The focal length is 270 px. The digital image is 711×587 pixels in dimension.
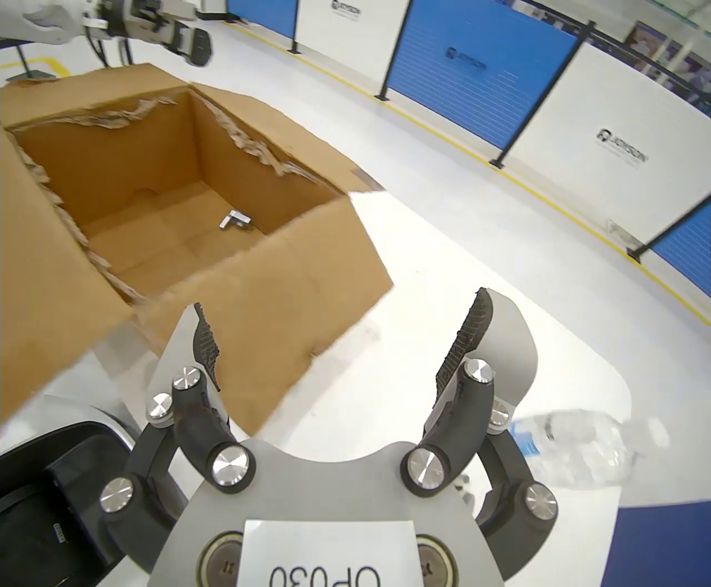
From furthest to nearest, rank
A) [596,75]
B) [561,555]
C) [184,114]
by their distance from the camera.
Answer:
[596,75] → [184,114] → [561,555]

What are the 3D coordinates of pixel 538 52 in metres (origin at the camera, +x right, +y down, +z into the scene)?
(1.551, -1.797, 1.757)

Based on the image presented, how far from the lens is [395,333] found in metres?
0.40

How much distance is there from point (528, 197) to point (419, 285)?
2418 mm

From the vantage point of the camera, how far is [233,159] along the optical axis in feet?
1.29

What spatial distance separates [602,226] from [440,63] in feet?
6.65

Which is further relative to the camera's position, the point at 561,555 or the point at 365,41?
the point at 365,41

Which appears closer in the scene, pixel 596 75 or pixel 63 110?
pixel 63 110

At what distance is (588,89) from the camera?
1.68 m

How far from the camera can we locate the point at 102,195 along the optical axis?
15.02 inches

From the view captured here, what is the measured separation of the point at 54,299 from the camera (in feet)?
0.58

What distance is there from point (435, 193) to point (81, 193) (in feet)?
6.26

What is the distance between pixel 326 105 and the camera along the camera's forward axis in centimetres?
229.0

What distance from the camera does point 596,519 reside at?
0.31 m

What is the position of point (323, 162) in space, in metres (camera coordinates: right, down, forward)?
(-0.016, -0.166, 0.340)

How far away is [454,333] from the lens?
16.86 inches

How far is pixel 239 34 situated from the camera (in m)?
2.93

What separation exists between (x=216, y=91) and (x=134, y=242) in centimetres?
25.6

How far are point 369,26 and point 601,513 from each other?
3553mm

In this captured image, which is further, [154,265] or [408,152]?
[408,152]

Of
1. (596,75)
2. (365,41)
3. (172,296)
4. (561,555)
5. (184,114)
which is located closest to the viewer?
(172,296)

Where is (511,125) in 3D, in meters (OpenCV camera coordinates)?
(1.527, -1.425, 2.127)

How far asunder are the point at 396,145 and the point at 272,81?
129.2cm
